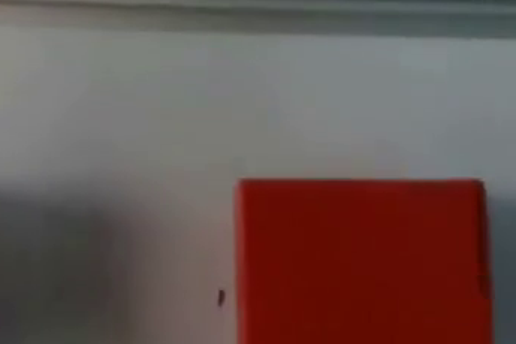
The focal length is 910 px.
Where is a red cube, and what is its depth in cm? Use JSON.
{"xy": [365, 307], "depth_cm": 18.0}
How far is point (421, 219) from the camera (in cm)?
18.0
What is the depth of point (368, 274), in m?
0.181
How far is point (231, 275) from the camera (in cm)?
23.6
